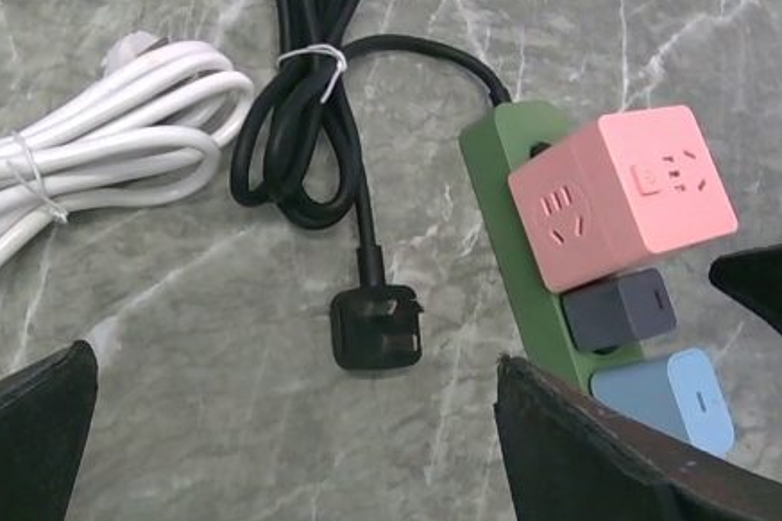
[request] Making a two-panel strip of the blue adapter @ (673, 396) and the black plug arranged as they are in the photo, which panel goes on the right, the blue adapter @ (673, 396) or the black plug?
[reply] the blue adapter
[request] Which way could the black plug slide in the image and risk hitting the pink cube @ (623, 197), right or left?
[reply] right
[request] Suppose the green power strip slid a tiny bit right within the picture. Would its on-screen distance from the blue adapter @ (673, 396) grow?
[reply] no
[request] Is a leftward sweep from the image centre the one that risks meeting the pink cube @ (623, 197)?
[reply] no
